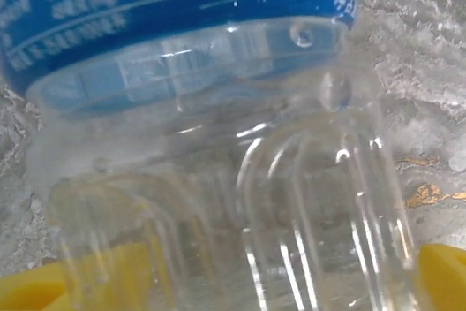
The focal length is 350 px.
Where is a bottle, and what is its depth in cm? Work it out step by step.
Position in the image: (212, 174)
Opposite edges: (28, 174), (373, 94)
Size in the image = √((373 - 28)² + (174 - 94)²) = 354 px
Actual size ≈ 10.8 cm
Distance = focal length · actual size / size in the image = 350 · 10.8 / 354 = 10.7 cm
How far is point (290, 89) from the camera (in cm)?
10.4
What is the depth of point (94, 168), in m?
0.102
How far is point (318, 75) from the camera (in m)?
0.103
